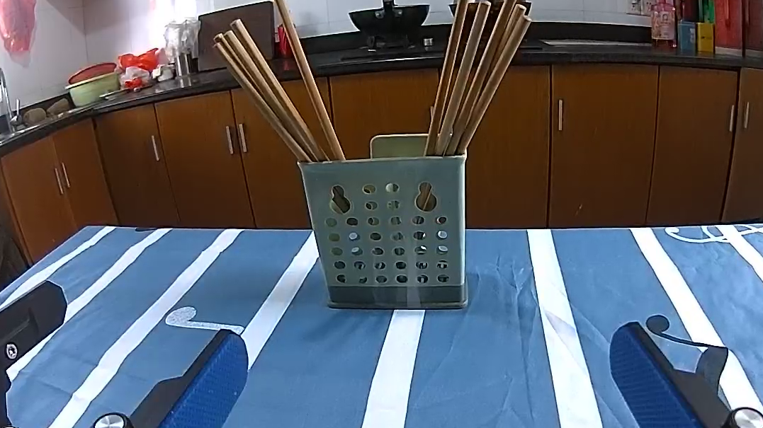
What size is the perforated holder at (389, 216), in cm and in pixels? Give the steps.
Real size ~ 15.4 cm
Opposite edges: (382, 135), (384, 307)
Apparent size = sqrt((384 - 382)**2 + (307 - 135)**2) = 172 px
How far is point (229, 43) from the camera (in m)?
0.267
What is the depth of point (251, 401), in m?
0.281
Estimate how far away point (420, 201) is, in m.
0.346
